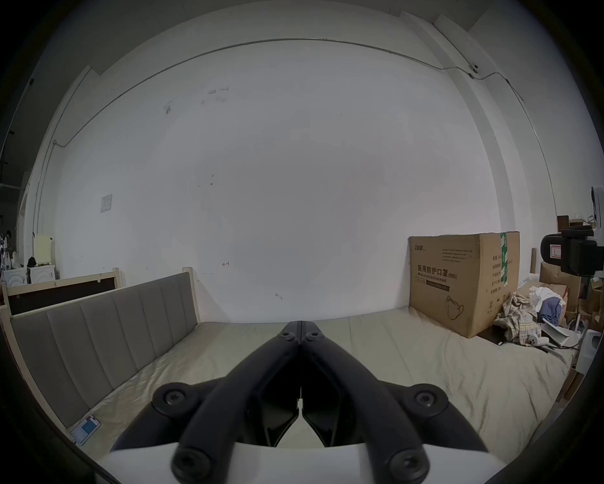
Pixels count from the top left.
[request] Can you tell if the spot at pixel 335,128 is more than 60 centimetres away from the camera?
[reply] yes
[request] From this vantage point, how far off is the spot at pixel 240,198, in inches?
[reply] approx. 44.1 inches
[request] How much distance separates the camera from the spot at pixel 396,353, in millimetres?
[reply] approx. 617 millimetres
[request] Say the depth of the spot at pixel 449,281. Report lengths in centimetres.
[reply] approx. 74.7 centimetres
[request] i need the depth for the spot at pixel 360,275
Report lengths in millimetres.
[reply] approx. 1131 millimetres
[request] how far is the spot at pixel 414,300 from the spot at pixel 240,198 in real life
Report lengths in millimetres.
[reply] approx. 1375 millimetres
